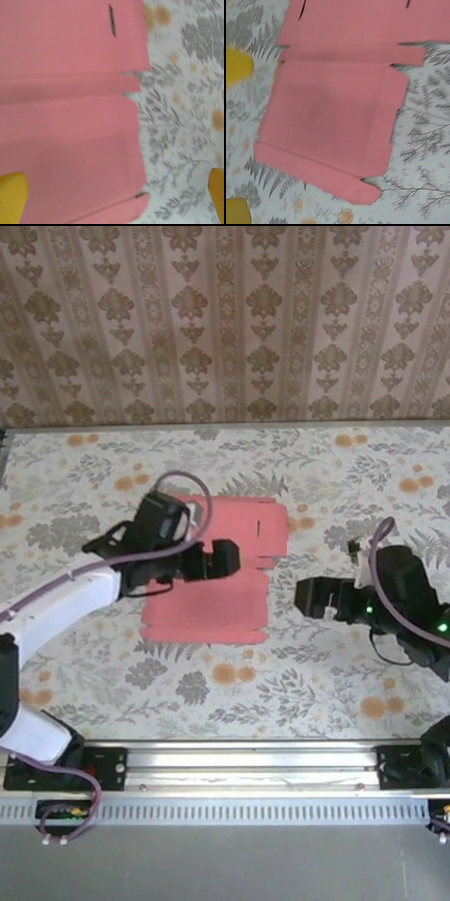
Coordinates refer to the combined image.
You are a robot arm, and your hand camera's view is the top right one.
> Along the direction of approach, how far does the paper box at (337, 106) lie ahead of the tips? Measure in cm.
22 cm.
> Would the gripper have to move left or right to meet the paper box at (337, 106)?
Left.
